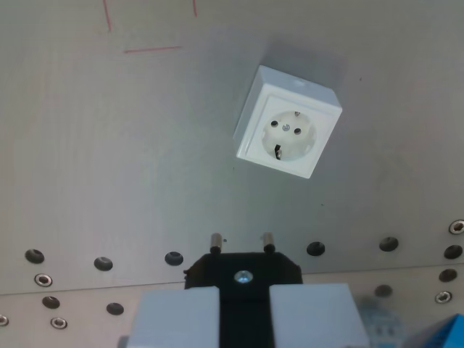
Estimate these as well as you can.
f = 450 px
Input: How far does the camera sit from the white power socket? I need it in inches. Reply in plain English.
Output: It's roughly 13.0 inches from the lens.
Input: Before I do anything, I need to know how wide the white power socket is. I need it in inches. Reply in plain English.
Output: Looks like 2.7 inches.
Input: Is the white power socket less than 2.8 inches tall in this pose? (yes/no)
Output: Yes.
